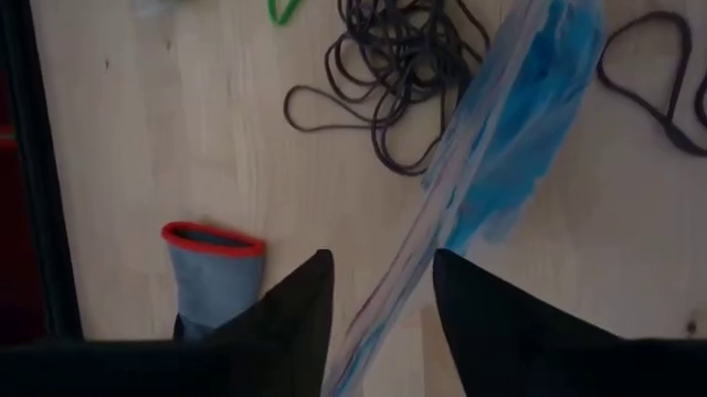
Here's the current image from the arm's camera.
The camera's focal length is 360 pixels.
### If I drew a straight line from the surface at (297, 244) to the surface at (621, 307), how long would it be (centimeters)?
Measured in 3D, the distance from the surface at (297, 244) to the surface at (621, 307) is 19.2 centimetres.

### What distance is the surface at (107, 189) from the camera at (centimeters)?
From where the picture was taken, the surface at (107, 189) is about 31.5 centimetres away.

### The surface at (461, 46) is how far from the camera (centimeters)?
The depth of the surface at (461, 46) is 19.4 centimetres.

### how much behind the surface at (621, 307) is the surface at (83, 86)
Give it in centimeters.
With the surface at (621, 307) set to zero depth, the surface at (83, 86) sits at 12.5 centimetres.

### Which would the camera see as farther away: the surface at (535, 250) or the surface at (297, 244)?
Comparing how far the surface at (535, 250) and the surface at (297, 244) are from the camera, the farther is the surface at (297, 244).

